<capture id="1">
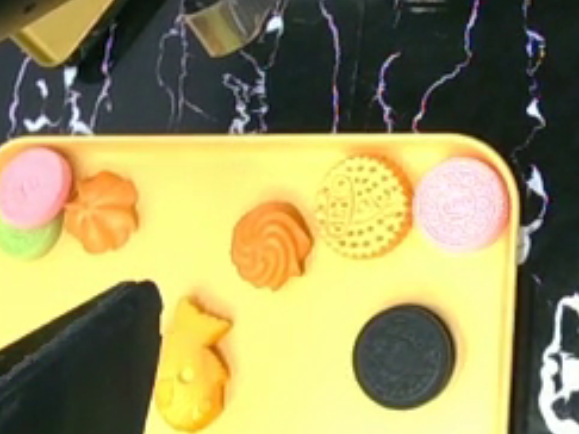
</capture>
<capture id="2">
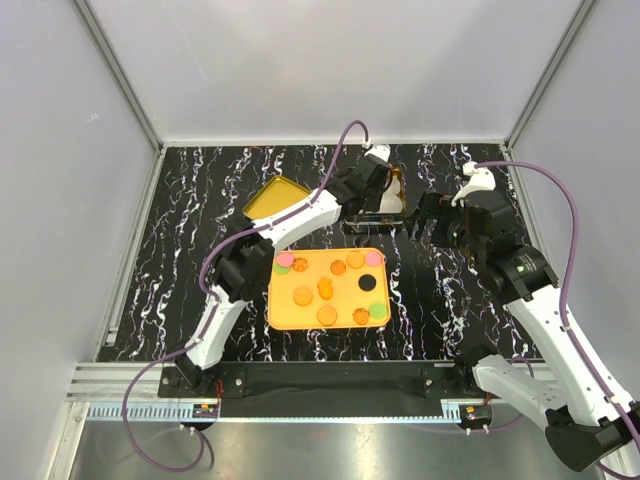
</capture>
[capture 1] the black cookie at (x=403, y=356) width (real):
4.6 cm
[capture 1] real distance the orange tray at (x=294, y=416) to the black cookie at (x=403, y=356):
6.6 cm
